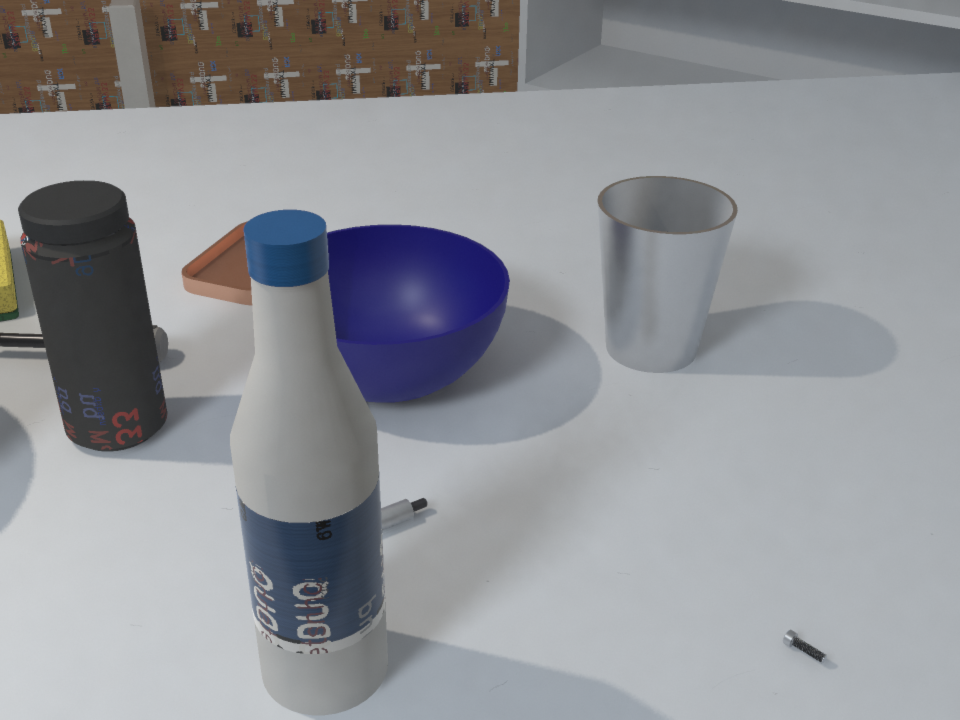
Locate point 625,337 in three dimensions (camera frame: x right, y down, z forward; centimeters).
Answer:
(9.7, -1.5, 74.2)

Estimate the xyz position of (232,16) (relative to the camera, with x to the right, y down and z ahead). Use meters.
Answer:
(-0.623, -0.865, 2.803)

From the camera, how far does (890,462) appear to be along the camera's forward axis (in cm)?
67.1

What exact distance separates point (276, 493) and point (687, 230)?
417 mm

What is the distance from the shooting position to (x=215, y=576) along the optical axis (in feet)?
1.910

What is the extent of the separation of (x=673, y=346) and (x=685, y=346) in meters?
0.010

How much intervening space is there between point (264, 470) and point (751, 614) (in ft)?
0.887

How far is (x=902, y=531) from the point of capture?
618 mm

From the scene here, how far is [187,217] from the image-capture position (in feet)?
3.106

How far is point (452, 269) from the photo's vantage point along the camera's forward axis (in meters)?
0.773

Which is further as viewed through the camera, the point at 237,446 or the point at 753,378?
the point at 753,378

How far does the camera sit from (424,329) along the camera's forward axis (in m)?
0.777

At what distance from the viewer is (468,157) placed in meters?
1.065

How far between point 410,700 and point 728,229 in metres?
0.356

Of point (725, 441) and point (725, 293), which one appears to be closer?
point (725, 441)

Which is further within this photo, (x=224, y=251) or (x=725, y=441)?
(x=224, y=251)

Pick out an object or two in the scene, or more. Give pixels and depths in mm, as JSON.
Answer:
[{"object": "jar", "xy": [93, 313], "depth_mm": 614}, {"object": "bottle", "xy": [307, 482], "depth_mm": 435}]

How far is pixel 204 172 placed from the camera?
1028 mm
